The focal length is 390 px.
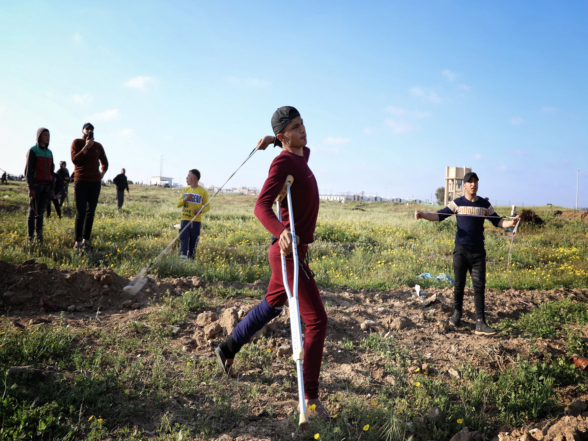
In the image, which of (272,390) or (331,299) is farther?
(331,299)

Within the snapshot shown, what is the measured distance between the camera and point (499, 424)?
3.32m

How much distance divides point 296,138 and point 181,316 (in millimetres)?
3016

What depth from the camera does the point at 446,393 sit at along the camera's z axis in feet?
12.0

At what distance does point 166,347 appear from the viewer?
428cm

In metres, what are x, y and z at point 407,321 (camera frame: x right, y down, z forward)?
(1.55, 1.38, 5.43)

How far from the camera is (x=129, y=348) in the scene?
4.20 meters

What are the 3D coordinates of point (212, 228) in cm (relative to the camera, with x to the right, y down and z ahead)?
(-265, 27, 1288)

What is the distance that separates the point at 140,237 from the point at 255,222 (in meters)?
6.19

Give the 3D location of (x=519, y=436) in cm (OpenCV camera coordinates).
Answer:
(170, 162, 301)

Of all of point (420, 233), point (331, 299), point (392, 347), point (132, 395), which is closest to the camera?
point (132, 395)

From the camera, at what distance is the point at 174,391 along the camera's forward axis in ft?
11.4

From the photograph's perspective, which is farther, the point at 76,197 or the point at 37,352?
the point at 76,197

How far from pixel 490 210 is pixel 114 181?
15809mm

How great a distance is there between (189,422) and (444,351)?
3043 mm

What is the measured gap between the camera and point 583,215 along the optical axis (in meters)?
22.3

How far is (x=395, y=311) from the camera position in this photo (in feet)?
19.5

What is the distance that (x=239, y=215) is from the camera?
711 inches

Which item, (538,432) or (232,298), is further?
(232,298)

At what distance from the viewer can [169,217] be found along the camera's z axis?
14945mm

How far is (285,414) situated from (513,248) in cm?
1011

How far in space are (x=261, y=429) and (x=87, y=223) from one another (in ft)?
20.5

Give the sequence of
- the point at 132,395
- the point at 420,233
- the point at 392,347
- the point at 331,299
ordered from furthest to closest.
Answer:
the point at 420,233 > the point at 331,299 > the point at 392,347 > the point at 132,395
